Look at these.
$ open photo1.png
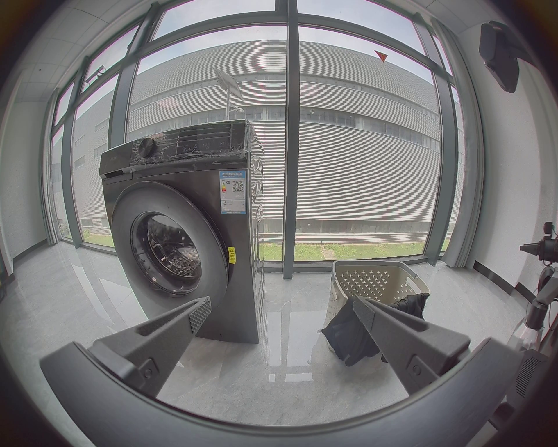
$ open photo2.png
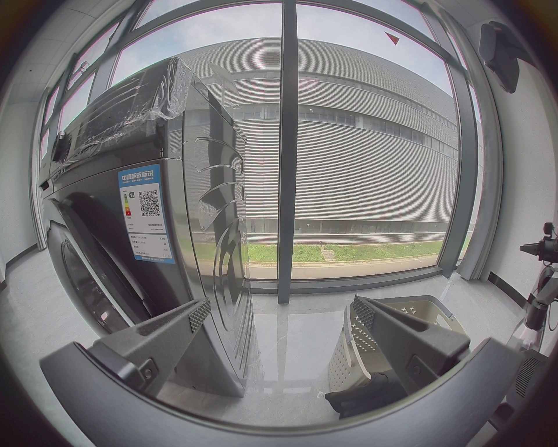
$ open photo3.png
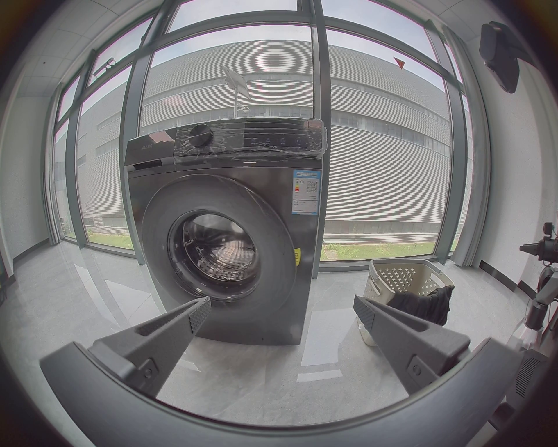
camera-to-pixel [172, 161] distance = 33.0 cm
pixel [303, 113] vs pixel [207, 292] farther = pixel [303, 113]
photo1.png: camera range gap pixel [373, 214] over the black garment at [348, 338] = 70.2 cm
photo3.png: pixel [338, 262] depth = 118.6 cm
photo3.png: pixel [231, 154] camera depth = 32.7 cm
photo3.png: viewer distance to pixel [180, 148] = 31.9 cm
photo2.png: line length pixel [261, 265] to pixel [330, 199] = 56.9 cm
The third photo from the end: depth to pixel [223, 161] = 34.2 cm
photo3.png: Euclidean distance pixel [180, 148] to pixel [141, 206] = 23.6 cm
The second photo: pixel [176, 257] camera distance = 15.1 cm
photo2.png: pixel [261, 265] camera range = 92.3 cm
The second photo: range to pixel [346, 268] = 95.5 cm
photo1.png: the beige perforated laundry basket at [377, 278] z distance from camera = 63.1 cm
